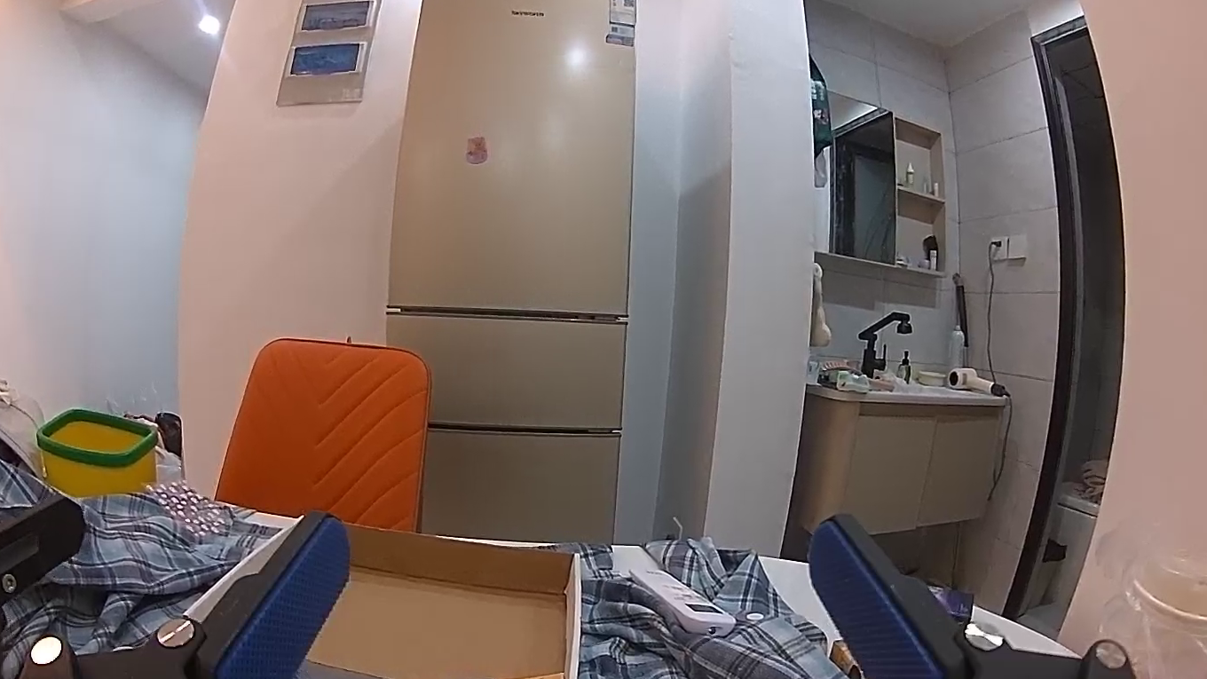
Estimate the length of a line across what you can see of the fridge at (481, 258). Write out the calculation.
Actual size ≈ 51.5 cm
Opposite edges: (392, 254), (628, 266)
Apparent size = √((628 − 392)² + (266 − 254)²) = 236 px
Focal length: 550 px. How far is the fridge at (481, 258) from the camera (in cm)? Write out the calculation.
Depth = focal length × actual size / apparent size = 550 × 51.5 / 236 = 120.0 cm
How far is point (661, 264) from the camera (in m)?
1.723
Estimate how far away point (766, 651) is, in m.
0.314
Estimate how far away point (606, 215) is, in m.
1.162
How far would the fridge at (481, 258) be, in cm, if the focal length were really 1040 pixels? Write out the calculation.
Depth = focal length × actual size / apparent size = 1040 × 51.5 / 236 = 226.9 cm
